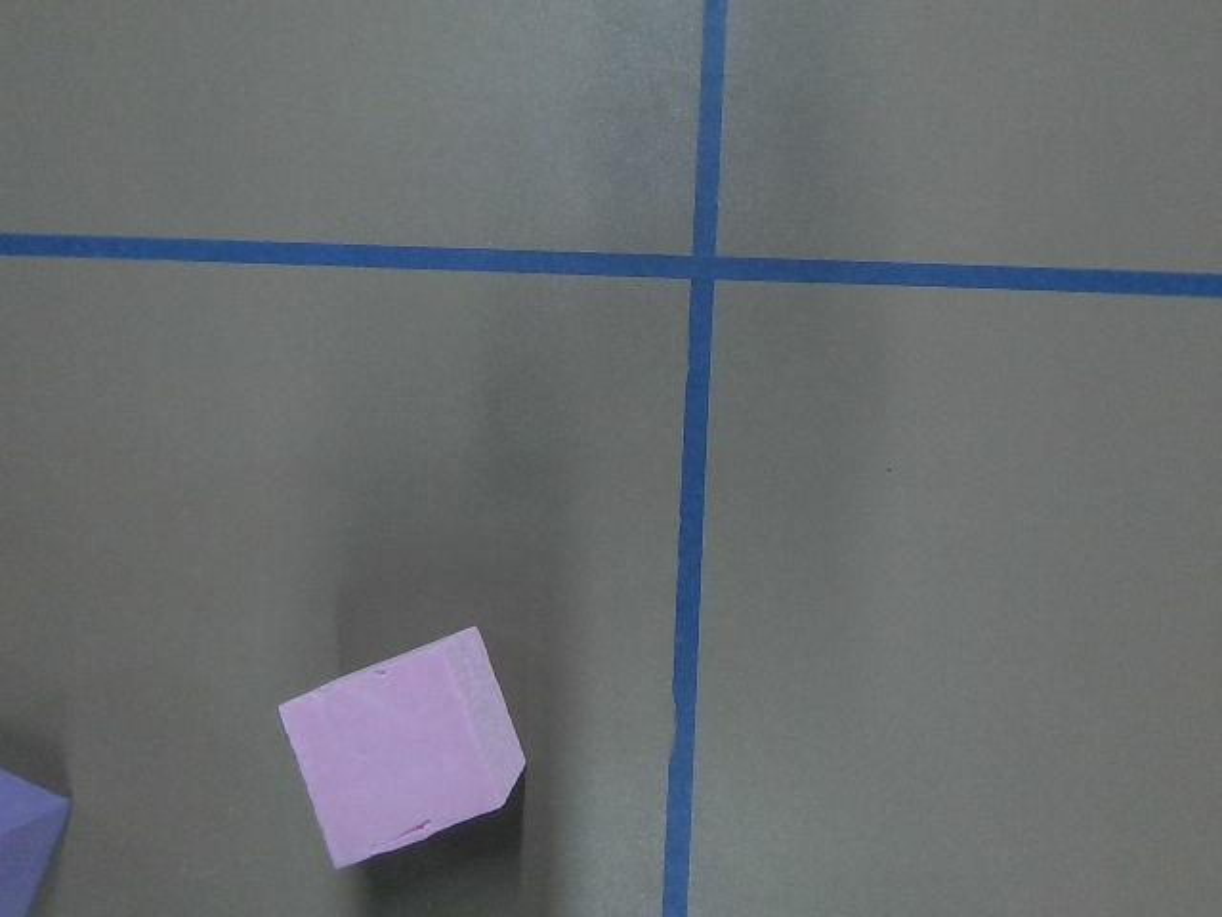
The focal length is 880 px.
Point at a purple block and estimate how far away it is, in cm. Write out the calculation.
Position in the image: (405, 746)
Edges: (306, 785), (507, 711)
Apparent size = √((507 - 306)² + (785 - 711)²) = 214 px
Real size ≈ 7.8 cm
Distance = focal length · real size / apparent size = 880 · 7.8 / 214 = 32.1 cm
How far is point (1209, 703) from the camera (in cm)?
35.7
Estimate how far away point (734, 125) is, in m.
0.38
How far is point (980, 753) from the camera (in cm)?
35.9
